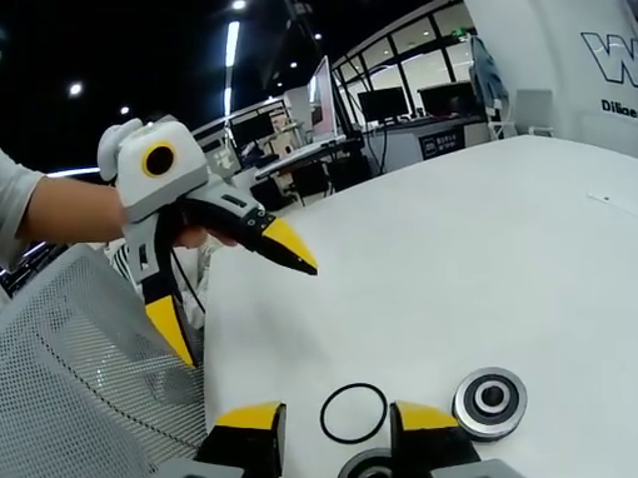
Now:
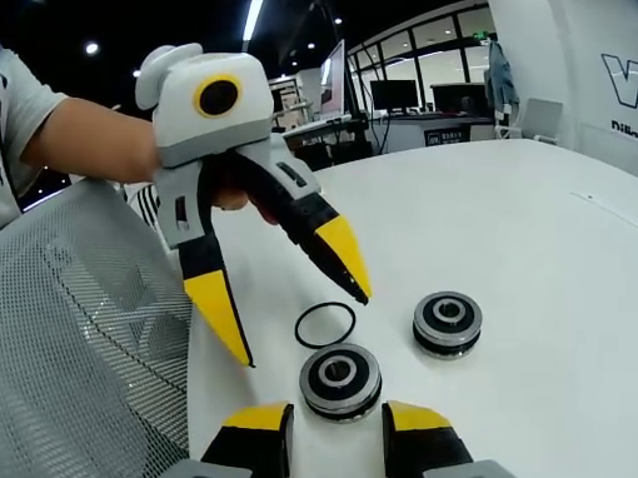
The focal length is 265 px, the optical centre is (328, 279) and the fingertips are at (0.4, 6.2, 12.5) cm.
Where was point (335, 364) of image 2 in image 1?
[373, 476]
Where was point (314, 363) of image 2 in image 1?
[351, 471]
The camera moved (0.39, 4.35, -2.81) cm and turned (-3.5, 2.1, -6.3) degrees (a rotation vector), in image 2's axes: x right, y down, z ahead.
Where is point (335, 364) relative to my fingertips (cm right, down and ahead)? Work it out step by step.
In image 1: (373, 476)
Lens distortion: too large to triangulate
Depth ≈ 13.2 cm
Right of the camera ≈ 0.4 cm
Down from the camera ≈ 4.4 cm
From the fingertips = (right, down, depth) - fingertips = (0.4, 4.4, 13.2) - (0.4, 6.2, 12.5) = (0.0, -1.8, 0.7) cm
Between the fingers? maybe
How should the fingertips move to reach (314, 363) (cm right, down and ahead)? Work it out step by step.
In image 1: (351, 471)
Lens distortion: too large to triangulate
Depth ≈ 13.6 cm
Right of the camera ≈ -0.8 cm
Down from the camera ≈ 4.5 cm
From the fingertips = (right, down, depth) - fingertips = (-0.8, 4.5, 13.6) - (0.4, 6.2, 12.5) = (-1.2, -1.7, 1.1) cm
Between the fingers? maybe
